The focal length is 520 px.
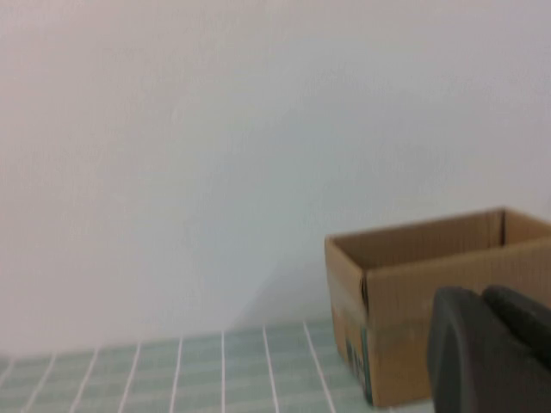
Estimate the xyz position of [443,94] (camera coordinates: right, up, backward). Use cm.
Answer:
(18.4, 13.4, -56.6)

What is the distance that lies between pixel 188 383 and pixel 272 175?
23.2 cm

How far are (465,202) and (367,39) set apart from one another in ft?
0.708

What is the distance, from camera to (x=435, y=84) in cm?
56.2

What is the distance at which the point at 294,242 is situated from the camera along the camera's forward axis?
594 millimetres

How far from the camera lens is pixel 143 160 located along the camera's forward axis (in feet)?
1.829

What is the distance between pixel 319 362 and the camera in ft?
1.733

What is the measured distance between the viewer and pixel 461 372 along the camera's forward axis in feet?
0.256

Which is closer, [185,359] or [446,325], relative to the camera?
[446,325]

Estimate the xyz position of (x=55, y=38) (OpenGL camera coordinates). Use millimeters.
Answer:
(-215, 178, -522)

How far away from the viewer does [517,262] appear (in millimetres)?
432

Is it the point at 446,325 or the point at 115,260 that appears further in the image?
the point at 115,260

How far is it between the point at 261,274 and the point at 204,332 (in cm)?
9.8

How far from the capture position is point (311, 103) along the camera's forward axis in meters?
0.554

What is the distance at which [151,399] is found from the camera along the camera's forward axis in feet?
1.631

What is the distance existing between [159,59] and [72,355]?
1.119ft

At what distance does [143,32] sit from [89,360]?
0.355 metres

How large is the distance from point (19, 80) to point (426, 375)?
0.479 meters

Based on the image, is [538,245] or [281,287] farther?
[281,287]

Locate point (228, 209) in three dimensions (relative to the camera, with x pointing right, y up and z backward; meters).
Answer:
(-0.049, 0.010, -0.578)

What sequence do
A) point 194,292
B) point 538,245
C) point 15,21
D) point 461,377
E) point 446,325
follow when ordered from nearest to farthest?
point 461,377 < point 446,325 < point 538,245 < point 15,21 < point 194,292

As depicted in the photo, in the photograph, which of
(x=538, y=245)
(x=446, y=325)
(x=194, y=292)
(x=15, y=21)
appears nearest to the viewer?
(x=446, y=325)

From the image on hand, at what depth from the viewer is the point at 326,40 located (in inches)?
21.21
